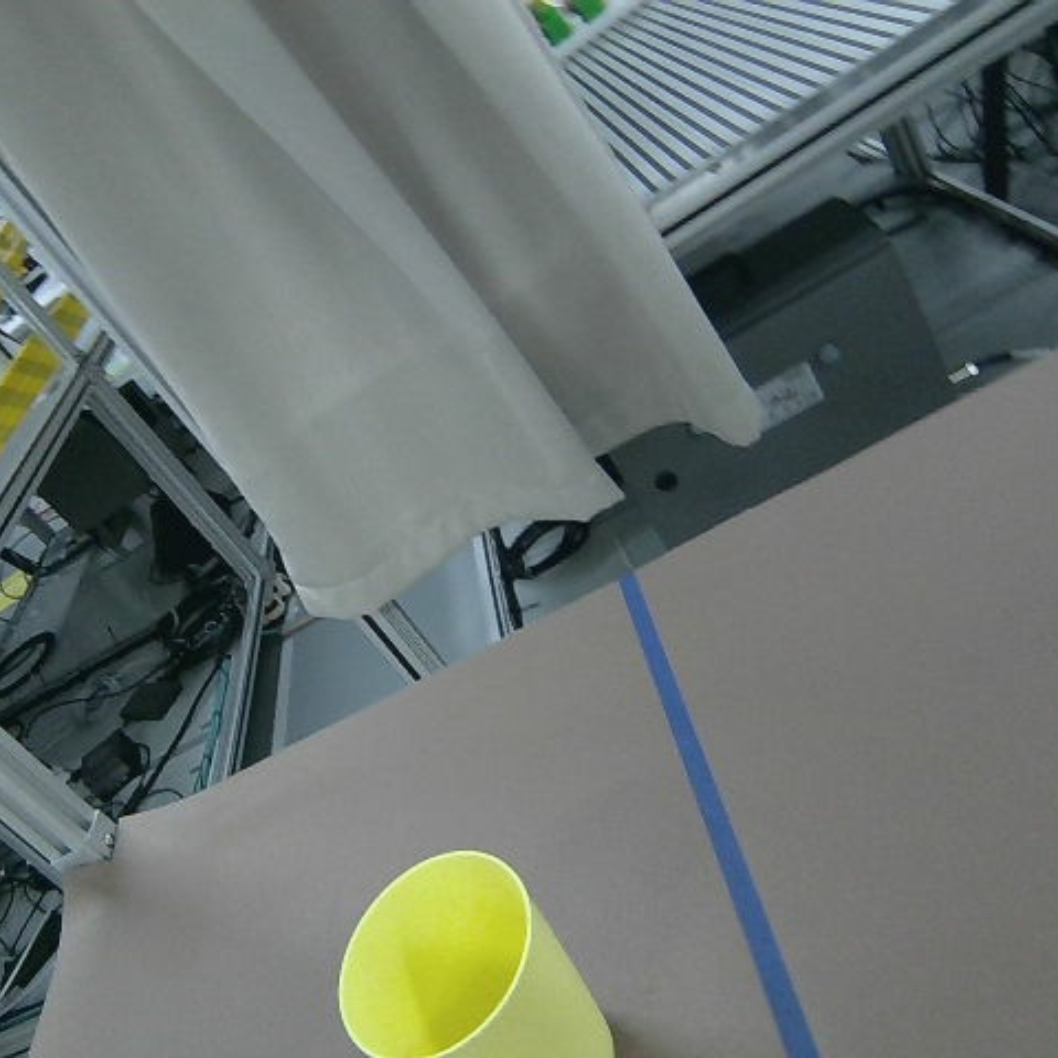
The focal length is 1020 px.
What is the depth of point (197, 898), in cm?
59.8
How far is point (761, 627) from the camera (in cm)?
49.5
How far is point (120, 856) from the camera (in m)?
0.670
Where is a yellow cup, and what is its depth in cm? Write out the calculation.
Pixel: (455, 970)
Edges: (347, 954), (565, 954)
Apparent size = 565 - 347 = 218 px
Actual size ≈ 7.8 cm
Depth = focal length × actual size / apparent size = 1020 × 7.8 / 218 = 36.5 cm
